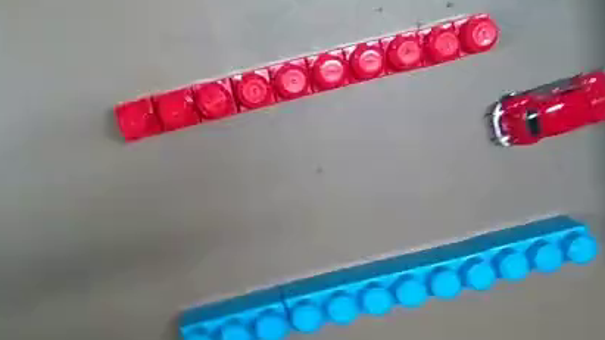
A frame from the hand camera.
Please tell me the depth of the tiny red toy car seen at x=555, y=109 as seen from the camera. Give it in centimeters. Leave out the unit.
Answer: 49.2
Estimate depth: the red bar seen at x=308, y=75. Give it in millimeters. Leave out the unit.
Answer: 454
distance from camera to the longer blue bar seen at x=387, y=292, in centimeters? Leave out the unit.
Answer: 50.1
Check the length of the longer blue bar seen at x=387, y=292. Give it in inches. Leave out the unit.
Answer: 15.1
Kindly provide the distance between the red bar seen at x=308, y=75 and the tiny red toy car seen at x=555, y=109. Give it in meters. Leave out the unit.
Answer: 0.221
